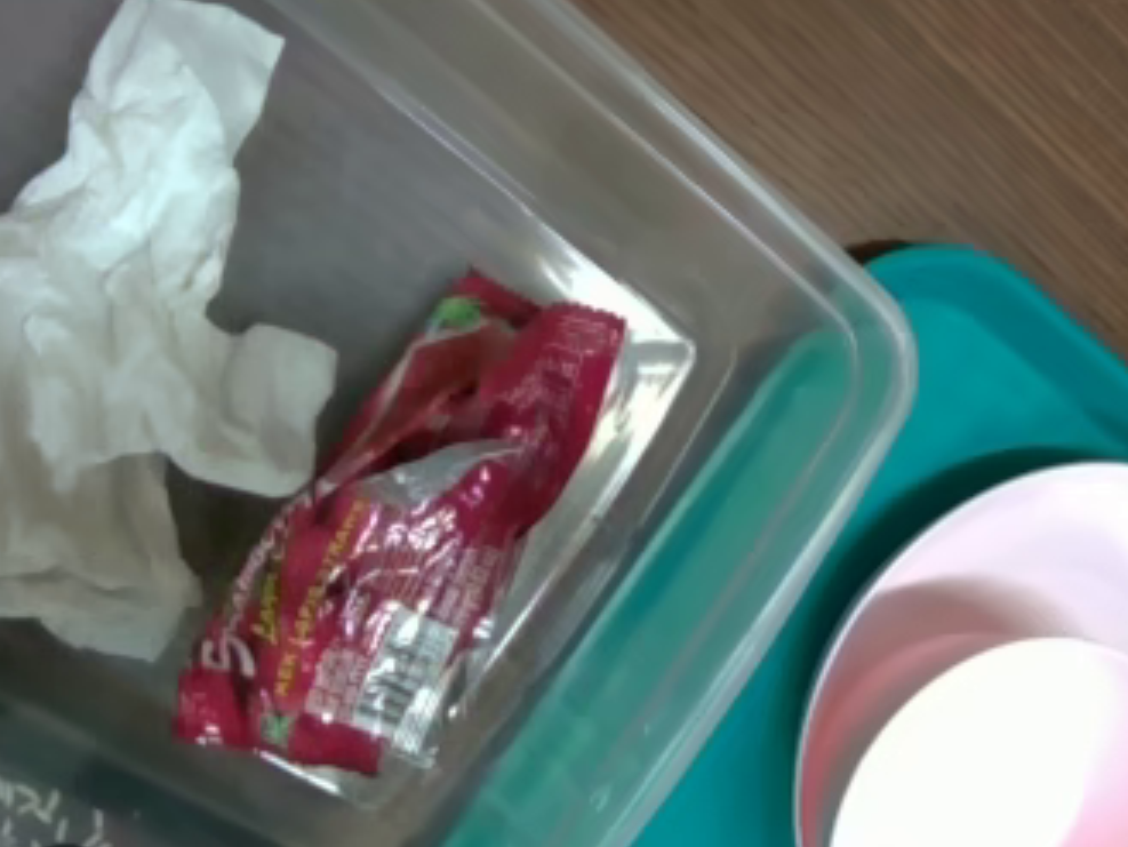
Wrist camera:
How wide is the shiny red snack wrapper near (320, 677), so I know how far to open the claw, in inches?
2.0 in
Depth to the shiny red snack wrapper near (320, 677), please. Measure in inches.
10.0 in
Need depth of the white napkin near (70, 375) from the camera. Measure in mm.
242 mm
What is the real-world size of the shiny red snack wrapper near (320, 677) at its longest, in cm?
12.7 cm
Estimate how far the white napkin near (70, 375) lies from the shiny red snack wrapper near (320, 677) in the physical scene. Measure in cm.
8.6 cm
